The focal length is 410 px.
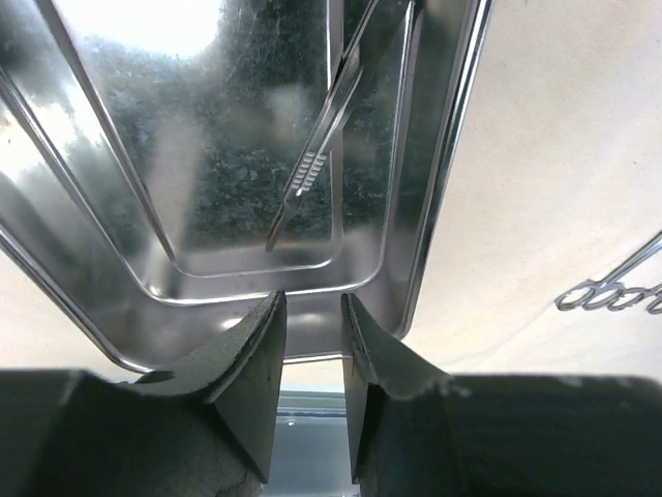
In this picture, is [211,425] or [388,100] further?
[388,100]

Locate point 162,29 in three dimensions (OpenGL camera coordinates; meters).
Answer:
(-0.055, 0.074, -0.134)

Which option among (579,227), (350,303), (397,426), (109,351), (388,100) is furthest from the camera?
(579,227)

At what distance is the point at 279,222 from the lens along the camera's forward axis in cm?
20.8

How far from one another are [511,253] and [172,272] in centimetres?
20.2

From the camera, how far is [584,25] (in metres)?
0.146

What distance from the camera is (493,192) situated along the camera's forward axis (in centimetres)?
20.6

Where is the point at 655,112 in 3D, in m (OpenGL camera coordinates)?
(0.144, 0.062, -0.178)

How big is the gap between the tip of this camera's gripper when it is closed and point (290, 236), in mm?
75

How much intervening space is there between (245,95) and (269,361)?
4.00 inches

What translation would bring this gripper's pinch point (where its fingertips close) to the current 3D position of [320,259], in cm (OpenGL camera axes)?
(0.0, 1.4, -8.5)

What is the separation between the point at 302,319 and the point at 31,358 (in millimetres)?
206

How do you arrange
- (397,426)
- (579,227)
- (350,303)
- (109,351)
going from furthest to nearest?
(579,227), (109,351), (350,303), (397,426)

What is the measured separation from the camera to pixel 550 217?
226 mm

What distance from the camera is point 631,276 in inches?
11.09

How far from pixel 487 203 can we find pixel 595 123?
0.058 meters

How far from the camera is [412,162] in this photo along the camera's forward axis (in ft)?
0.575

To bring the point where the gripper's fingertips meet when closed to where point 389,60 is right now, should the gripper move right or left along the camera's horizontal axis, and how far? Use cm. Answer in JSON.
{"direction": "right", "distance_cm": 2.7}

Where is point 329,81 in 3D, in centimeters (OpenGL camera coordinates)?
(0.0, 6.5, -15.3)

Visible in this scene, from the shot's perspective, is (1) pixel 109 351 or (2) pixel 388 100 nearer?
(2) pixel 388 100

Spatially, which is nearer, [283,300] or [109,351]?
[283,300]

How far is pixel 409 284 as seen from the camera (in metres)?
0.189

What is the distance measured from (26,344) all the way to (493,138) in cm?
31.8

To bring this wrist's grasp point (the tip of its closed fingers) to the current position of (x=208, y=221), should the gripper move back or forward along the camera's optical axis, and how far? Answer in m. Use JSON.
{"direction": "forward", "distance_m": 0.054}

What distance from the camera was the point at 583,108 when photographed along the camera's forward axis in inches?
6.81

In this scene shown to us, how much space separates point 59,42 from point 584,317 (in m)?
0.370

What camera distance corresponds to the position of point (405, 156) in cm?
18.1
